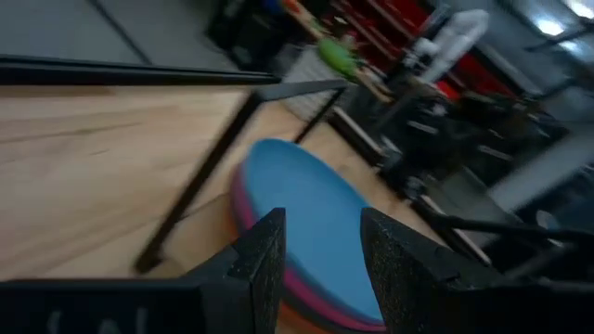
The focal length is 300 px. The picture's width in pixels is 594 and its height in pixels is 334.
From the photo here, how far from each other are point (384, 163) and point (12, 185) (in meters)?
0.691

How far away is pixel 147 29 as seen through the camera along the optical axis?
2.347 meters

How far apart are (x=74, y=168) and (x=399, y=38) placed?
4621 mm

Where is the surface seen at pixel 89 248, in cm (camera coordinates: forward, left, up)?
(22.3, 15.7, -5.9)

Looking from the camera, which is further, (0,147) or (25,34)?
(25,34)

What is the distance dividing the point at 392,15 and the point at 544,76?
86.85 inches

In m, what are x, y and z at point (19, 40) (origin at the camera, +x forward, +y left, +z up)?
(1.451, 1.359, 0.631)

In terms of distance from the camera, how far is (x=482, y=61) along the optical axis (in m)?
4.231

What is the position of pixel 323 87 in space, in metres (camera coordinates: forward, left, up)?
(0.253, -0.020, 0.069)

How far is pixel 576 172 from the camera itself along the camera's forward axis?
406.4 cm

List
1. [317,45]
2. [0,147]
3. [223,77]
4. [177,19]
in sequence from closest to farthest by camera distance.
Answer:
[0,147]
[223,77]
[317,45]
[177,19]

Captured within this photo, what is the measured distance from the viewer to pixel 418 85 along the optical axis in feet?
8.400

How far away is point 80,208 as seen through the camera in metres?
0.239

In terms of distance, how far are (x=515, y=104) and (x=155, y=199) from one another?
62.6 cm

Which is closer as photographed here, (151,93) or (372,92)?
(151,93)

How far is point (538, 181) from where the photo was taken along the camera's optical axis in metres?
4.297

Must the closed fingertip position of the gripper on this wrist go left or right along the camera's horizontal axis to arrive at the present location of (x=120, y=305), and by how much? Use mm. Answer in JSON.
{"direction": "left", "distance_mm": 31}

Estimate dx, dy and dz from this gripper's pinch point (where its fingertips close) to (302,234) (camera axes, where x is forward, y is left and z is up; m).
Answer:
(0.138, 0.008, -0.034)

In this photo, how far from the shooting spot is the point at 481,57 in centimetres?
423.2

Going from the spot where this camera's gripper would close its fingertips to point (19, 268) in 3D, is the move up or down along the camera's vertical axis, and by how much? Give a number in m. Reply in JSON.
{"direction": "down", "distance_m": 0.044}

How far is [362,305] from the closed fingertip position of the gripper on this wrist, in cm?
13.9

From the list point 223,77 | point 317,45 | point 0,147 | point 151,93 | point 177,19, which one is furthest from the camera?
point 177,19

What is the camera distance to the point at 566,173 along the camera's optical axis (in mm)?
4125

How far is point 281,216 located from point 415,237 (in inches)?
1.54

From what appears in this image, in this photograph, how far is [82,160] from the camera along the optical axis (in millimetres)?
267

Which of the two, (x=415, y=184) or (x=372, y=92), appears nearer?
(x=415, y=184)

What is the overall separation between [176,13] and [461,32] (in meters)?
2.594
